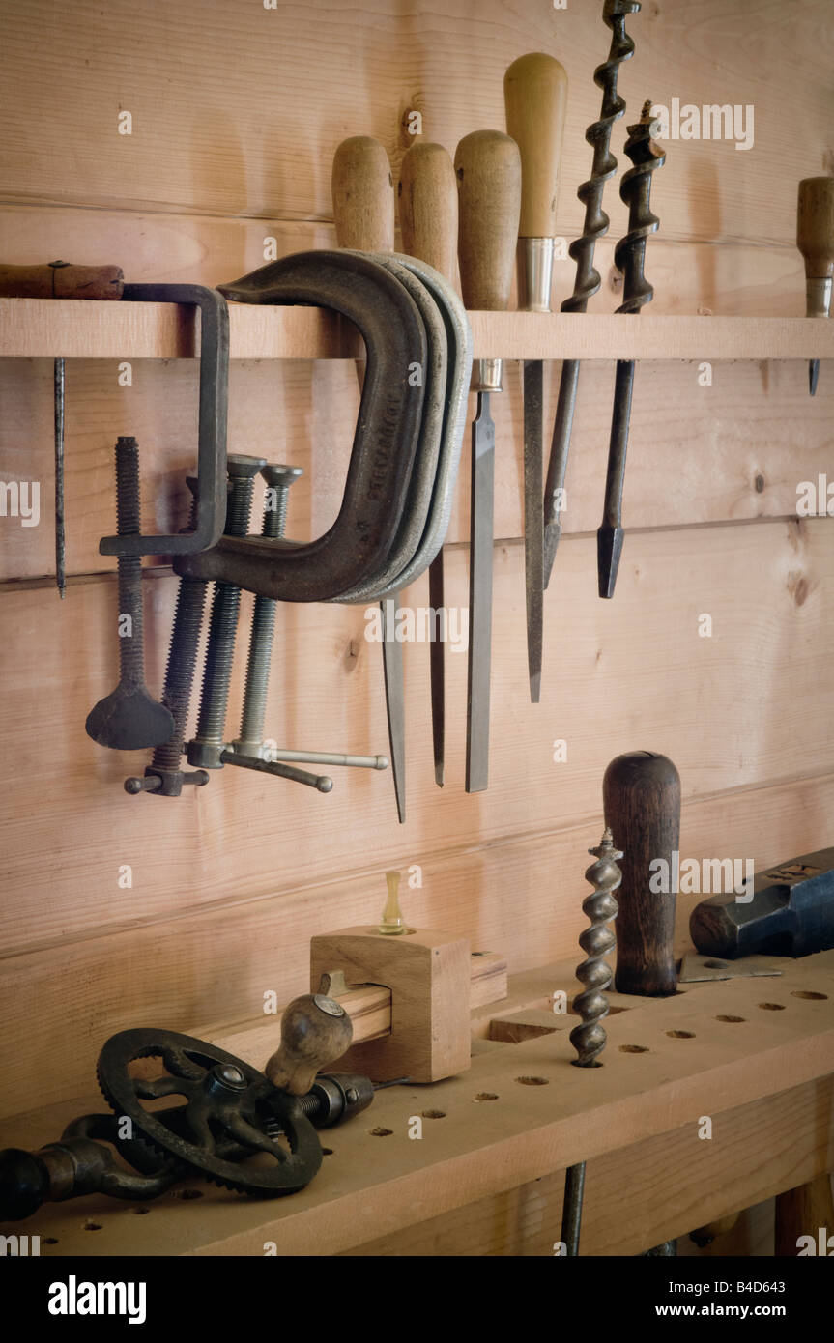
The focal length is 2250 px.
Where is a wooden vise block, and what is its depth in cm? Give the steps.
Position in the image: (406, 998)
Endpoints: (310, 961), (469, 1021)
Size in pixels = sqrt((469 - 310)^2 + (1021 - 961)^2) = 170 px
Physical size ≈ 7.6 cm
Depth = focal length * physical size / size in pixels = 2250 * 7.6 / 170 = 100.6 cm
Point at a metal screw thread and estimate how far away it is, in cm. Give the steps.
Position in the image: (183, 657)
Endpoints: (169, 770), (196, 482)
Size in pixels = sqrt((196 - 169)^2 + (770 - 482)^2) = 289 px
Physical size ≈ 12.7 cm
Depth = focal length * physical size / size in pixels = 2250 * 12.7 / 289 = 98.9 cm
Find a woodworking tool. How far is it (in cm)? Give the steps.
Position in the image: (375, 238)
Endpoints: (359, 136), (402, 823)
Size in pixels = sqrt((402 - 359)^2 + (823 - 136)^2) = 688 px
Physical size ≈ 30.5 cm
Depth = focal length * physical size / size in pixels = 2250 * 30.5 / 688 = 99.7 cm
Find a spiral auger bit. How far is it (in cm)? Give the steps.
Position in the image: (633, 302)
Endpoints: (609, 596), (648, 100)
Size in pixels = sqrt((648 - 609)^2 + (596 - 100)^2) = 498 px
Physical size ≈ 24.1 cm
Depth = focal length * physical size / size in pixels = 2250 * 24.1 / 498 = 108.9 cm
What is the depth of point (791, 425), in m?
1.306
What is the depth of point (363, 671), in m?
1.107
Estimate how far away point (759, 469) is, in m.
1.286
